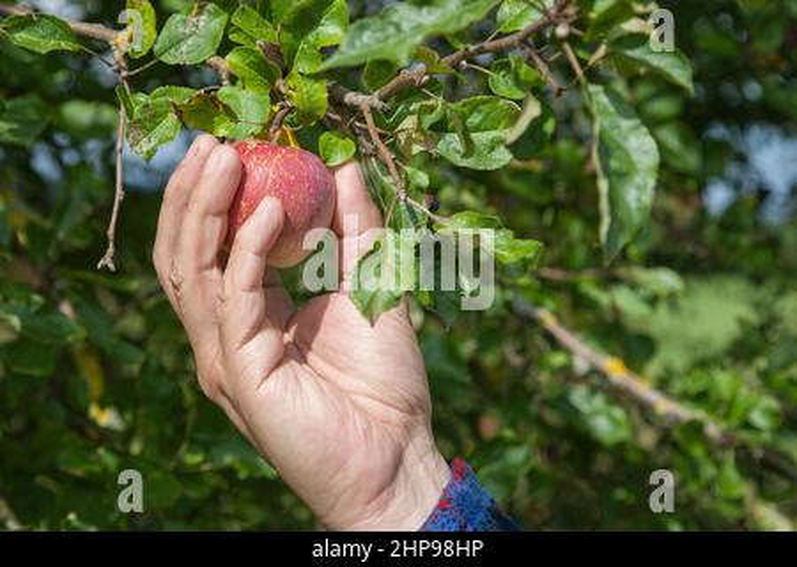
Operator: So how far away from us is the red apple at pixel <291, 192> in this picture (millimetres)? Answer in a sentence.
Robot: In this image, the depth of the red apple at pixel <291, 192> is roughly 729 millimetres.
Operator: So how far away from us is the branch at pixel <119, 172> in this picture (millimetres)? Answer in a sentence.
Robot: In this image, the depth of the branch at pixel <119, 172> is roughly 743 millimetres.
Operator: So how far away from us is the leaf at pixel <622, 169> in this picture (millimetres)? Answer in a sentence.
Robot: In this image, the depth of the leaf at pixel <622, 169> is roughly 668 millimetres.
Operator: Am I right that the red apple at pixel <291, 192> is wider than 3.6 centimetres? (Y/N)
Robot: Y
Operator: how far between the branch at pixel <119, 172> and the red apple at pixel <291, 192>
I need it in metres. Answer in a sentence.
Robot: The branch at pixel <119, 172> and the red apple at pixel <291, 192> sit about 0.08 metres from each other.
